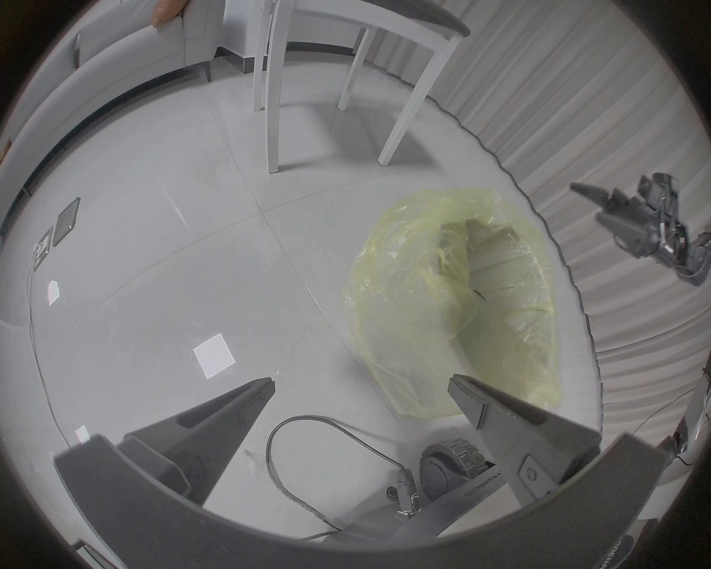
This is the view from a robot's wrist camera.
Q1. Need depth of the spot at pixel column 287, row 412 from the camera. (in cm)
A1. Approximately 26.9 centimetres.

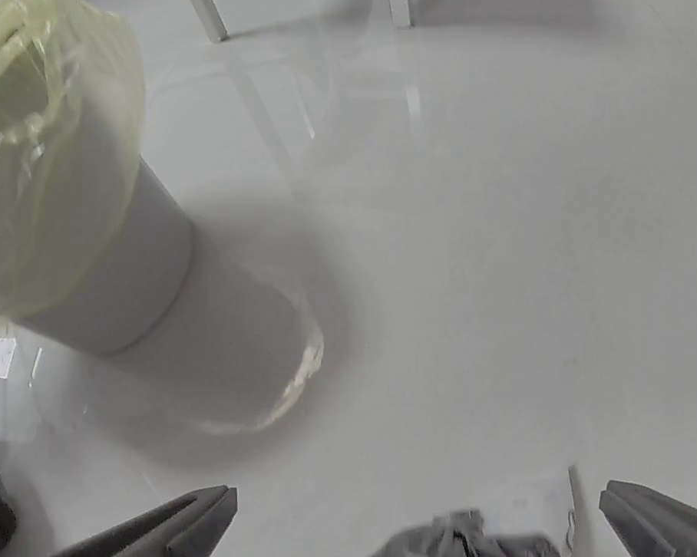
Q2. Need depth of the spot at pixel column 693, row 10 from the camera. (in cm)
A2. Approximately 42.0 centimetres.

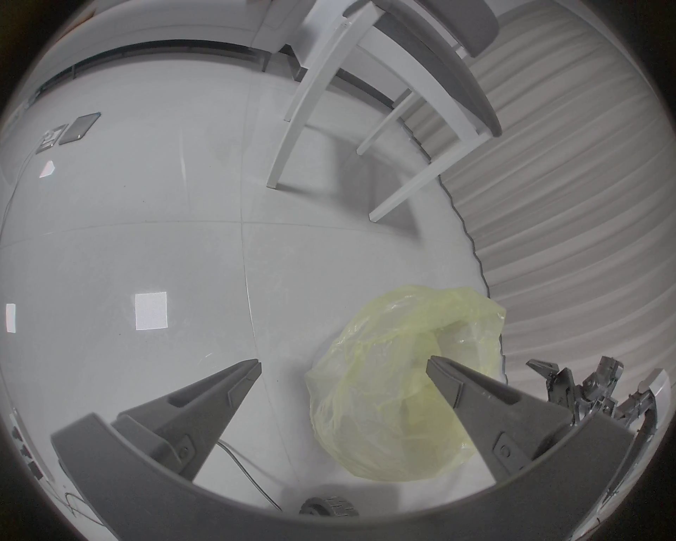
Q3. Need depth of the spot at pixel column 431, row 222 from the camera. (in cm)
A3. Approximately 89.1 centimetres.

